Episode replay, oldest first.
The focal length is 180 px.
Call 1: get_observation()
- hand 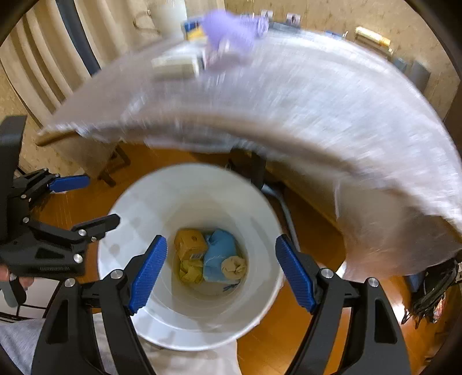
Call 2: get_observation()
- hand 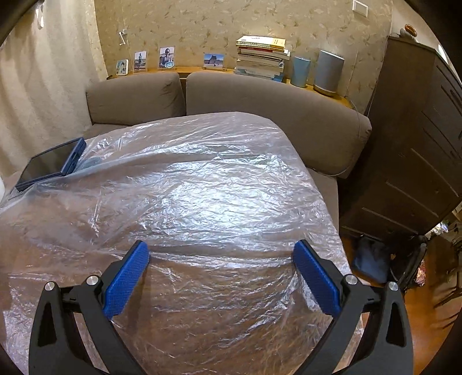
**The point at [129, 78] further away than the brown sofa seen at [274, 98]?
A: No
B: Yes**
B

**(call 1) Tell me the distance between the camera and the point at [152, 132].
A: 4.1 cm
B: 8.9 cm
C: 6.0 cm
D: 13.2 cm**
D

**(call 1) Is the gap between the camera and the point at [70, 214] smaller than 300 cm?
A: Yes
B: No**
A

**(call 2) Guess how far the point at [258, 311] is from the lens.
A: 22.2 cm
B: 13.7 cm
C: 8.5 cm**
C

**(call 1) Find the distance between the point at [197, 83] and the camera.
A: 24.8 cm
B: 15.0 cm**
B

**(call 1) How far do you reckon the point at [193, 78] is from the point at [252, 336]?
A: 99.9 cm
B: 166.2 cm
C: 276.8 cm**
A

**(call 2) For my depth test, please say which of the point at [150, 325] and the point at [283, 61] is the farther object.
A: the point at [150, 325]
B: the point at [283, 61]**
B

